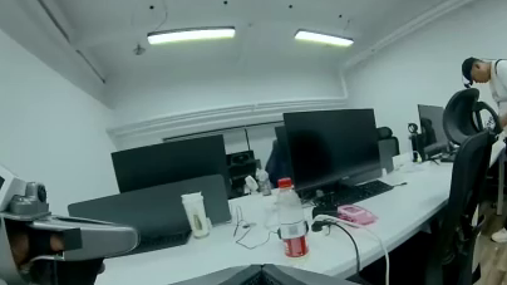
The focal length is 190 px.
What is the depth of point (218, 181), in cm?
88.5
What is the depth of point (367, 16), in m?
2.731
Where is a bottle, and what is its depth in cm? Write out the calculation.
Location: (289, 206)
Edges: (288, 179), (296, 256)
Apparent size = sqrt((296 - 288)^2 + (256 - 179)^2) = 77 px
Real size ≈ 19.0 cm
Depth = focal length * real size / apparent size = 190 * 19.0 / 77 = 46.9 cm
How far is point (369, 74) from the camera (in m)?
3.430
